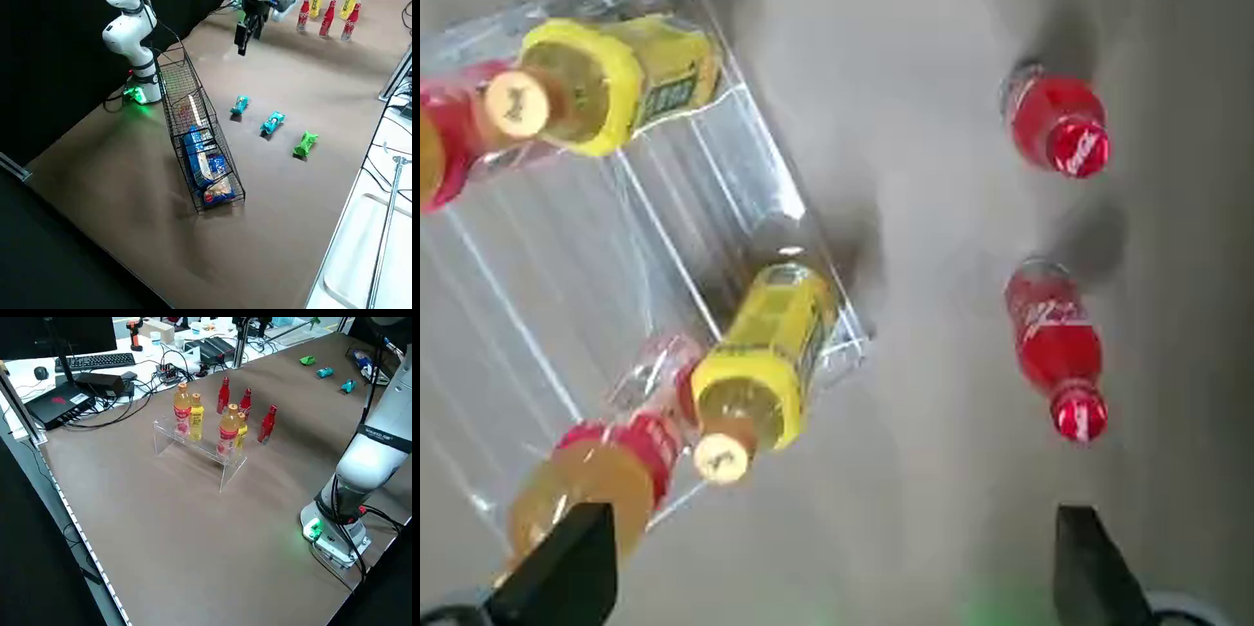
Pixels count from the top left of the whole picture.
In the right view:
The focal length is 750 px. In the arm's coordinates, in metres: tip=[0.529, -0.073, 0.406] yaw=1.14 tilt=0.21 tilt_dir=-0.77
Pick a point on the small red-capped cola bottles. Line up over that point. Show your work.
Small red-capped cola bottles: pixel (1055, 334)
Where the gripper would land: (915, 166)
Gap right in the image ≈ 0.088 m
Gap up in the image ≈ -0.082 m
Image right, in the arm's axes = (cos(yaw), sin(yaw)) = (cos(1.14), sin(1.14)) = (0.418, 0.909)
Image up, in the arm's axes = (-sin(yaw), cos(yaw)) = (-0.909, 0.418)
Move = gap right * image right + gap up * image up = 0.088 * (0.418, 0.909) + (-0.082) * (-0.909, 0.418) = (0.111, 0.046) m
New position = tip + move = (0.529, -0.073) + (0.111, 0.046) = (0.640, -0.027) m
Distance to move = sqrt(0.111^2 + 0.046^2) = 0.120 m
Lined up before the move (within 0.02 m)? 0.120 >= 0.02, so no
